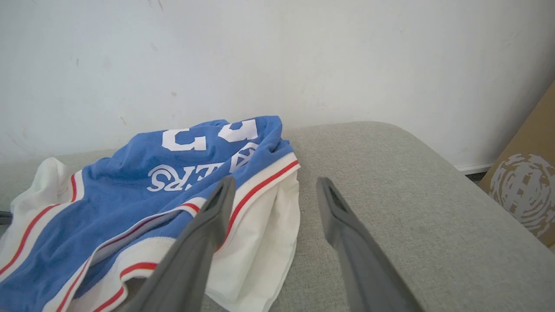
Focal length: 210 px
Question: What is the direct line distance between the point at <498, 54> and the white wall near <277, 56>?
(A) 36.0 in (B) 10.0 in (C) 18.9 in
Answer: C

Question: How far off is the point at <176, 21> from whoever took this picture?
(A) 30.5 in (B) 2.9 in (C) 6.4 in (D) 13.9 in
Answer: D

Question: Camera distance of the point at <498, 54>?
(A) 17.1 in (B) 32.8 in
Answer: A

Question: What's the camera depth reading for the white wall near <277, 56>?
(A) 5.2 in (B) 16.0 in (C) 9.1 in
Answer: B

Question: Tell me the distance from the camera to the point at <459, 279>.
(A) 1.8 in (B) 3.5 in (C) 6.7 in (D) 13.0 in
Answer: C

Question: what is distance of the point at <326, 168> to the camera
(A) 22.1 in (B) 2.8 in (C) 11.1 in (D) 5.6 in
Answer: C

